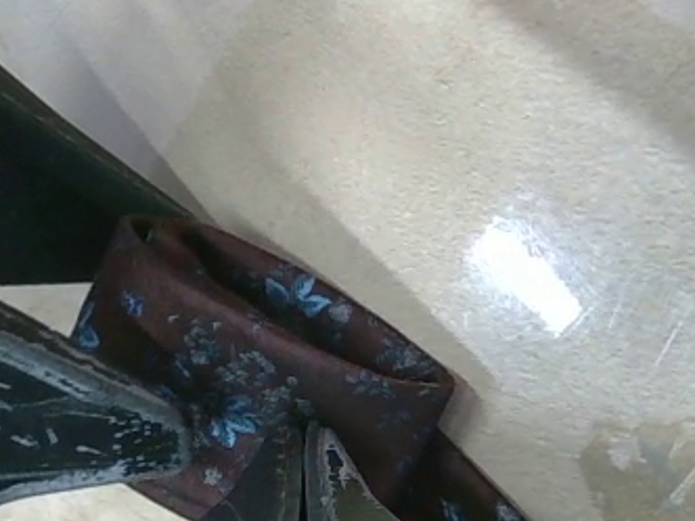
Are the camera and point 331,459 separated by more than 2 inches? (yes/no) yes
Are the camera and point 488,82 separated by more than 4.7 inches? (yes/no) yes
Are the camera and point 557,36 separated by more than 7.2 inches? (yes/no) no
Are the camera and point 495,128 separated by more than 4 inches? (yes/no) yes
Are the camera and point 273,348 separated by more than 8 inches? (yes/no) no
Are the camera and point 40,377 separated by more than 2 inches? (yes/no) yes
Can you tell how far point 333,7 is from the camera? I need it in inches. about 6.6 inches
